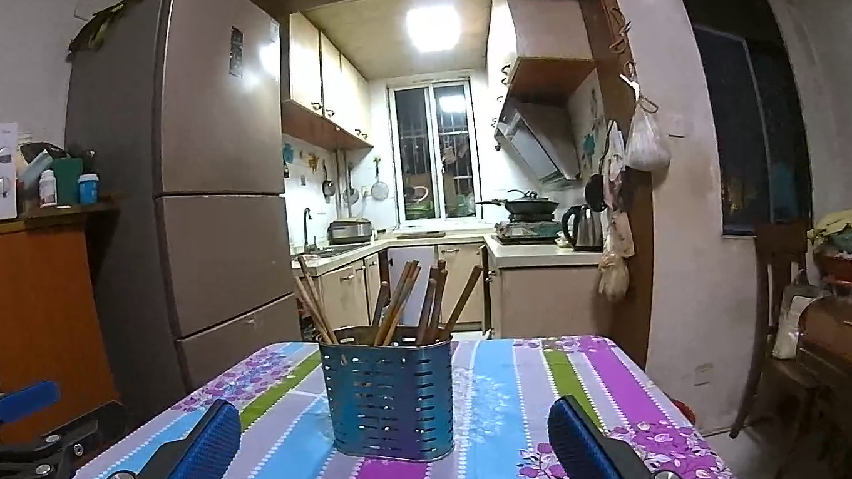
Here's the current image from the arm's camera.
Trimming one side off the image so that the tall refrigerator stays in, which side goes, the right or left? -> right
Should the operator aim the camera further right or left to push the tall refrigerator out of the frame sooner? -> right
